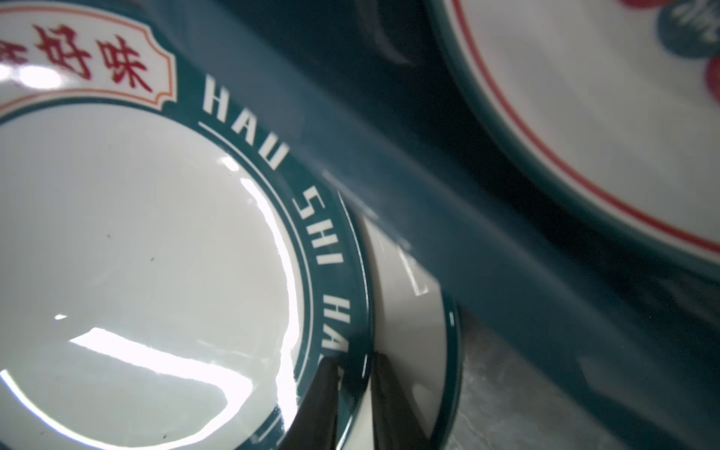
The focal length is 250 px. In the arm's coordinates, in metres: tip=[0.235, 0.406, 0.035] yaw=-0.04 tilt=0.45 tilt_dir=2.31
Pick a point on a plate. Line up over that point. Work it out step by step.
Plate: at (591, 81)
Where the gripper would land: (348, 367)
Error right in the picture ≈ 0.063 m
Error up in the picture ≈ 0.087 m
Picture right, in the arm's axes = (cos(yaw), sin(yaw)) = (cos(-0.04), sin(-0.04)) = (0.999, -0.040)
Picture up, in the arm's axes = (-sin(yaw), cos(yaw)) = (0.040, 0.999)
Move = error right · picture right + error up · picture up = 0.063 · (0.999, -0.040) + 0.087 · (0.040, 0.999) = (0.066, 0.084) m
Target = tip + move = (0.235, 0.406) + (0.066, 0.084) = (0.301, 0.490) m
Distance to move = √(0.066² + 0.084²) = 0.107 m
Lined up before the move (within 0.02 m)? 0.107 ≥ 0.02, so no
